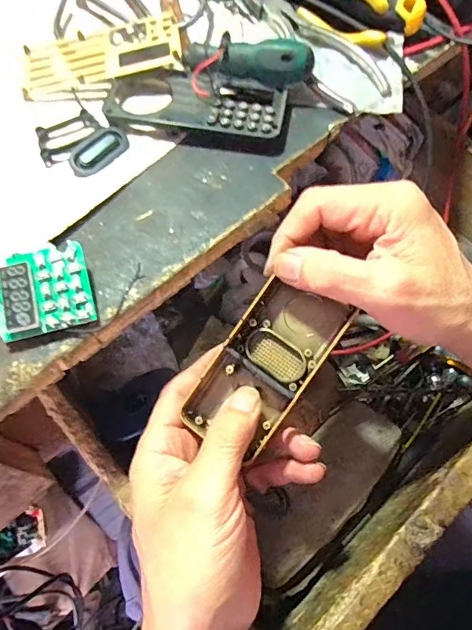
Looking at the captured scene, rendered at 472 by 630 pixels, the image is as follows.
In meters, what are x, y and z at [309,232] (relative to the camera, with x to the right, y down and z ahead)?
(0.041, -0.046, 0.257)

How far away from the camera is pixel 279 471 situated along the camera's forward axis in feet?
0.887

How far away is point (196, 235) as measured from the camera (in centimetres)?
25.7

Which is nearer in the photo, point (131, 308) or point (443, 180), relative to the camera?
point (131, 308)

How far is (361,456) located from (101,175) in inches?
10.45

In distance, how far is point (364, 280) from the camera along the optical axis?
9.07 inches

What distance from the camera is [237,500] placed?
224 millimetres

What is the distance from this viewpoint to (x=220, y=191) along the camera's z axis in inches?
10.63

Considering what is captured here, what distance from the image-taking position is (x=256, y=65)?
0.943ft

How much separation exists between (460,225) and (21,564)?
68.0 cm

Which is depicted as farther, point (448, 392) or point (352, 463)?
point (448, 392)

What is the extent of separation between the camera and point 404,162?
1.365 ft

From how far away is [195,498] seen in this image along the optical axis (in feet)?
0.716

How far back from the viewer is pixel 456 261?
24.5 centimetres

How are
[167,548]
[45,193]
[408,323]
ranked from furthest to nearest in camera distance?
[45,193] → [408,323] → [167,548]

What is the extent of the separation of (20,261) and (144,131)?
0.371 ft

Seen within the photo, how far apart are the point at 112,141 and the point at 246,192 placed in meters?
0.087

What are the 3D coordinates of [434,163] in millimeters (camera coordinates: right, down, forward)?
(177, -134, 414)

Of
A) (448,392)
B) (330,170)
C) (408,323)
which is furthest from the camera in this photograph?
(330,170)

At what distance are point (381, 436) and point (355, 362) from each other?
0.281ft

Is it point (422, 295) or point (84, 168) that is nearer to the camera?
point (422, 295)

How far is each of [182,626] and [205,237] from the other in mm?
187

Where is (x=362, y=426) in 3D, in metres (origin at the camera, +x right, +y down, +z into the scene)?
(0.099, 0.087, 0.365)
